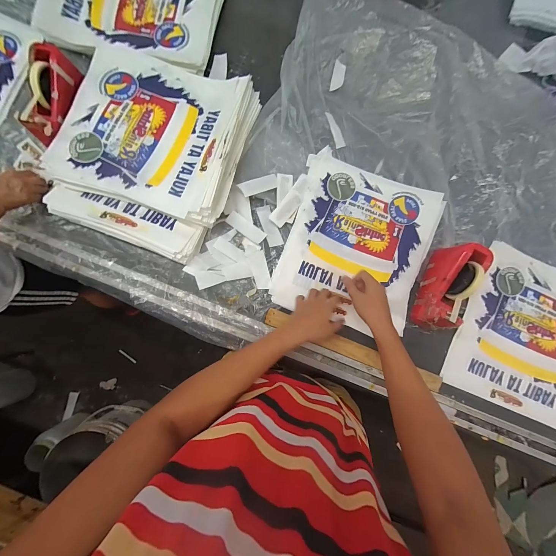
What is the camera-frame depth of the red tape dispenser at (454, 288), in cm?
58.2
